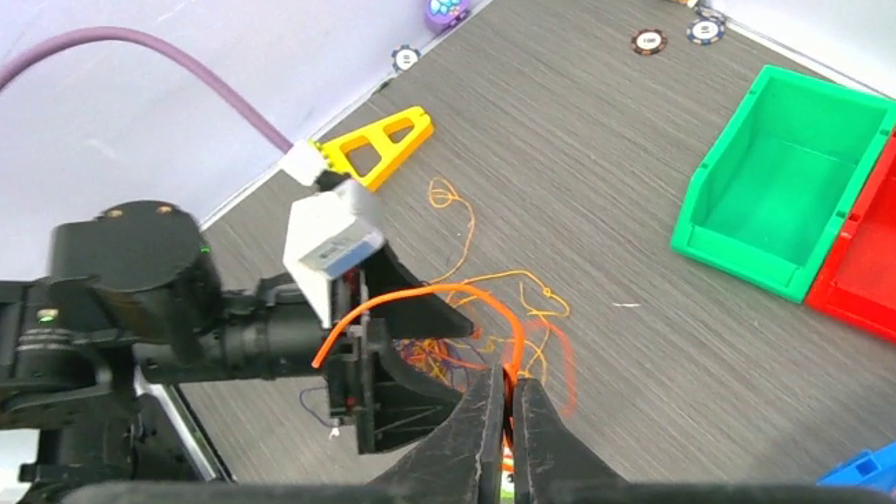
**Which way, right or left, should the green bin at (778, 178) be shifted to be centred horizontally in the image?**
Left

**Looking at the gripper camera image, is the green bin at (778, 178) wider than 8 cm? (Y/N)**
Y

